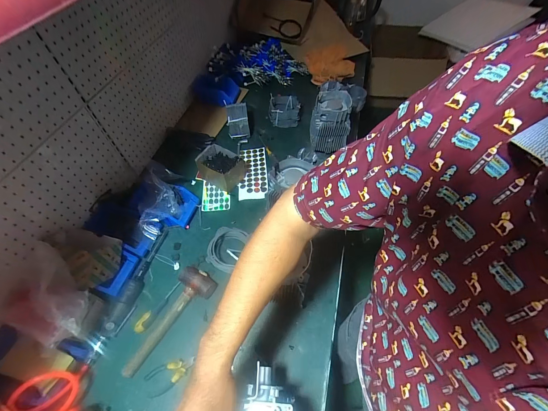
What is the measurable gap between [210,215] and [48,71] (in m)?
0.525

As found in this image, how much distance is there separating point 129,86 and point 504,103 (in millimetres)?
915

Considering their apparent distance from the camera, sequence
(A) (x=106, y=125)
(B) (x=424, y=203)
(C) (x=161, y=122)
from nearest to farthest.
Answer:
1. (B) (x=424, y=203)
2. (A) (x=106, y=125)
3. (C) (x=161, y=122)

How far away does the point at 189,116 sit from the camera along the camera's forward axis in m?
1.147

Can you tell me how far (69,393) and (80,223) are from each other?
412 mm

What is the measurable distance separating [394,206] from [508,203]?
3.63 inches

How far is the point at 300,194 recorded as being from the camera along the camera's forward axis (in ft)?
1.116

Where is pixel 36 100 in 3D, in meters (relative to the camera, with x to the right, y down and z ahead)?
(-0.517, -0.229, 0.561)

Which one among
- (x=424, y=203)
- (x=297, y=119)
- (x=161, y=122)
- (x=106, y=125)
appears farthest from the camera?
(x=297, y=119)

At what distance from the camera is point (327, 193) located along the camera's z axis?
304mm

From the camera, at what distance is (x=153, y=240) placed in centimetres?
75.1

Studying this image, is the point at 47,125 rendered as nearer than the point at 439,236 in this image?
No

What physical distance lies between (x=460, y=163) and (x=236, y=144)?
90.8 centimetres

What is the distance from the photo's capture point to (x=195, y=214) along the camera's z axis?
0.848 metres

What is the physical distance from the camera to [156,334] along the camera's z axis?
0.635m

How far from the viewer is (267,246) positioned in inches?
13.84

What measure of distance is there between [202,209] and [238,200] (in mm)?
125

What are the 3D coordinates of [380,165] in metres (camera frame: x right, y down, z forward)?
(0.105, -0.039, 0.252)

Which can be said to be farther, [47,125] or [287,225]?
[47,125]

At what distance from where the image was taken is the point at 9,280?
58.8 cm

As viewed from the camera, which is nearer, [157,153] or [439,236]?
[439,236]

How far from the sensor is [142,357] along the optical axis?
24.20 inches

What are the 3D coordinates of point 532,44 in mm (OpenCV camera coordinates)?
(166, -103, 165)
